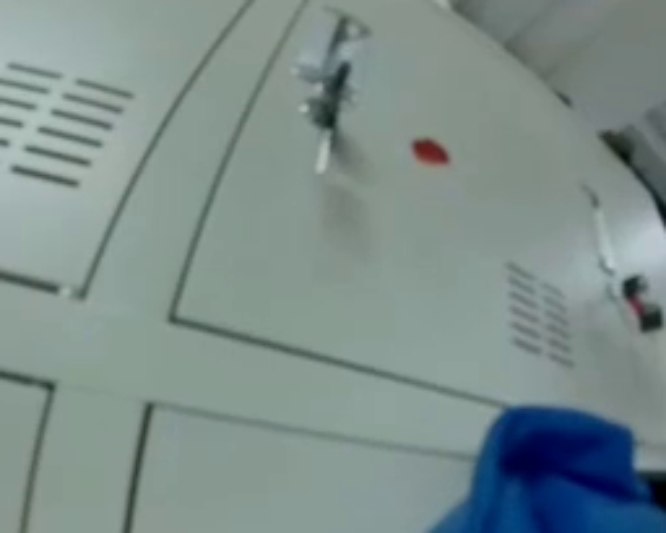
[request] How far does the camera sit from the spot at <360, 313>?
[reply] approx. 17.7 centimetres
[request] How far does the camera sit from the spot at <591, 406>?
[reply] approx. 22.7 centimetres
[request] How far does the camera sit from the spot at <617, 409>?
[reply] approx. 24.3 centimetres
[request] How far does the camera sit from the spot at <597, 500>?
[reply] approx. 11.9 centimetres
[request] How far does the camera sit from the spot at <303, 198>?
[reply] approx. 19.5 centimetres
